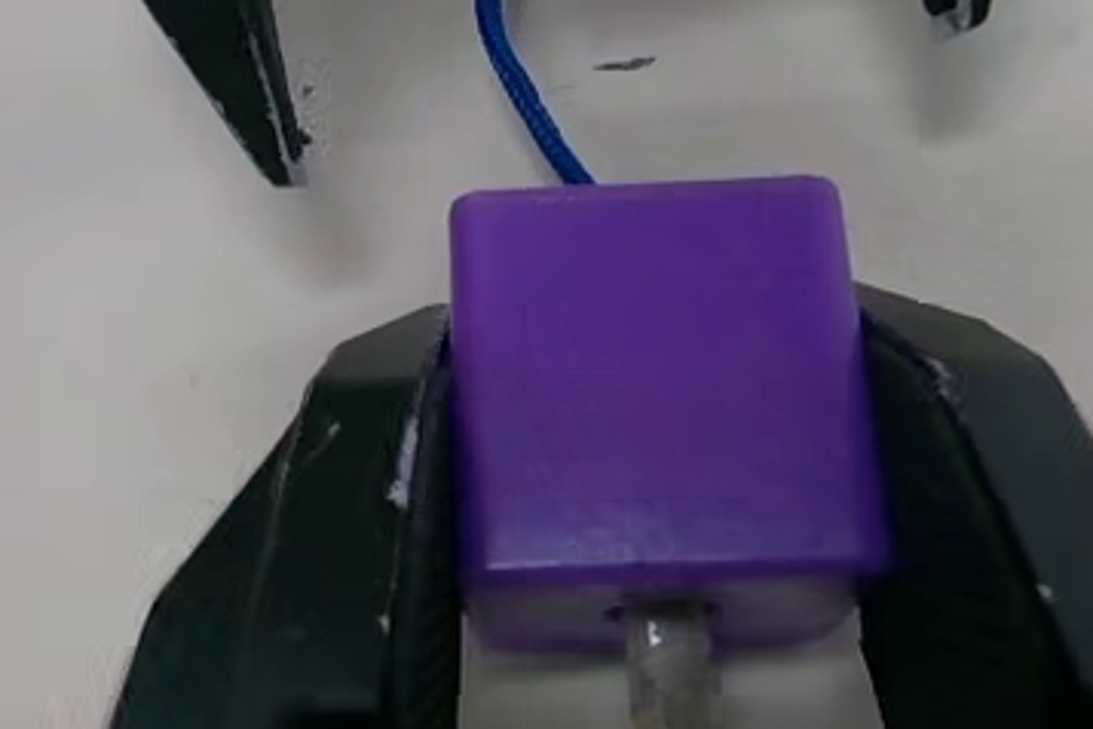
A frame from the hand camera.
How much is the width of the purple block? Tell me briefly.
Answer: I'd say 28 millimetres.
